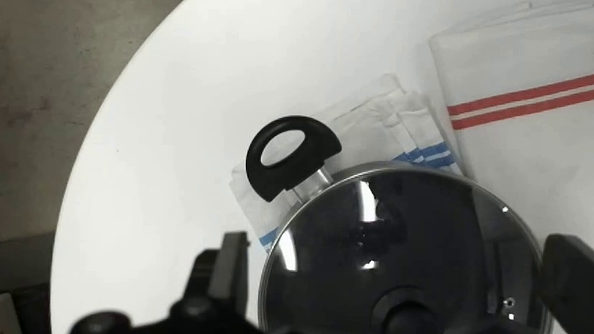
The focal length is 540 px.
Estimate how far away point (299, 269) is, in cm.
46.3
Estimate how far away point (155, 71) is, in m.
0.56
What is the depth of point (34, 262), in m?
1.09
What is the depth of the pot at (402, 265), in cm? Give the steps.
Actual size ≈ 24.5 cm
Edges: (284, 224), (550, 329)
Size in the image = √((550 − 284)² + (329 − 224)²) = 286 px
Distance = focal length × actual size ÷ size in the image = 540 × 24.5 ÷ 286 = 46.3 cm
